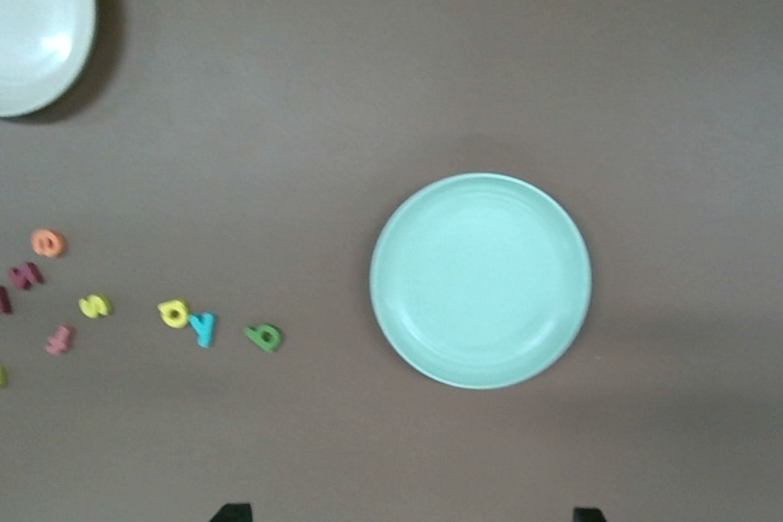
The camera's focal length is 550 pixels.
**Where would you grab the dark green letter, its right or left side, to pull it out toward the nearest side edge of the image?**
left

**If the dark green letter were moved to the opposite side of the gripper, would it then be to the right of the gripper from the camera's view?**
yes

